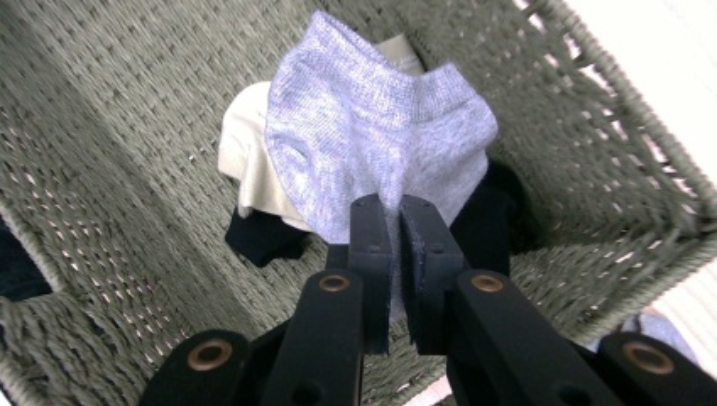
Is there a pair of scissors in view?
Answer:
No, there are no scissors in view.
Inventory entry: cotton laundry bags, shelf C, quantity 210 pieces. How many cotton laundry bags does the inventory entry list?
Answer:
The entry lists 210 pieces.
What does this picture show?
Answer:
A black gripper is holding a light grey sock over a woven basket with a few cream and dark pieces of clothing in it.
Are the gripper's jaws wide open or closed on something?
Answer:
Closed on something
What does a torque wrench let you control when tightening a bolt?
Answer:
It lets you control how much turning force is applied to the bolt.
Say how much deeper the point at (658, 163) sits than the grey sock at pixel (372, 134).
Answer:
It's 4.1 cm farther away.
